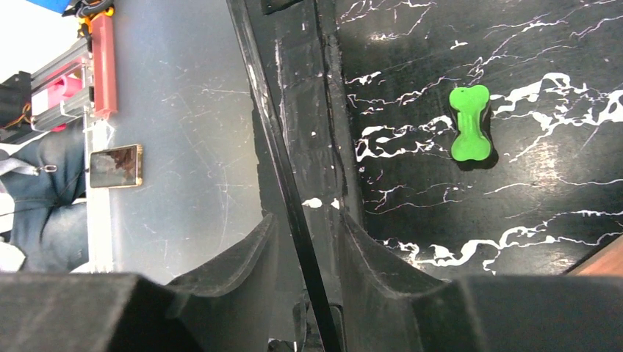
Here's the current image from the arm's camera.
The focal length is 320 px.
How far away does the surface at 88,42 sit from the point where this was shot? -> 659 mm
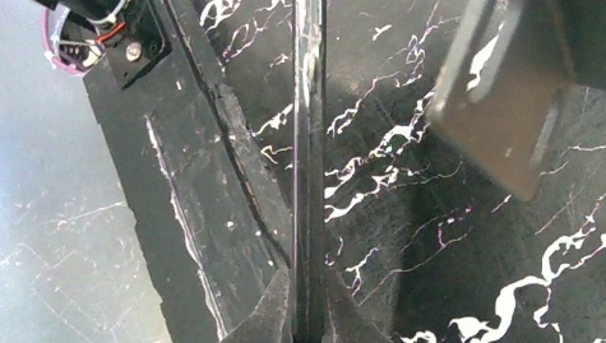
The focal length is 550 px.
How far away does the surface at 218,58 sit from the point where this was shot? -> 502 mm
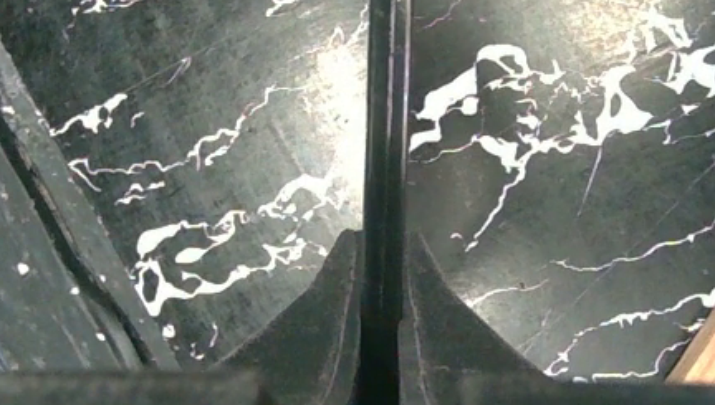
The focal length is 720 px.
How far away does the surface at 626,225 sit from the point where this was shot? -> 300 mm
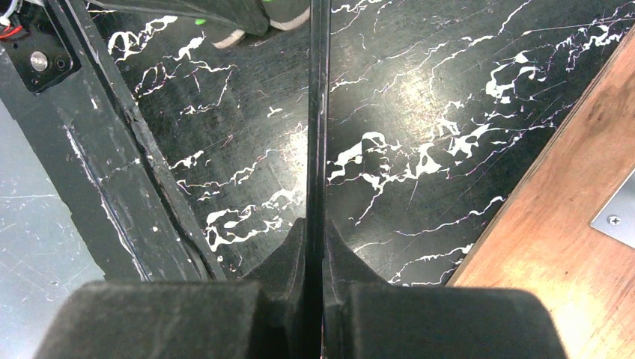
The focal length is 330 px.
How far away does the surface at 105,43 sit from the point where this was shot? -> 330 mm
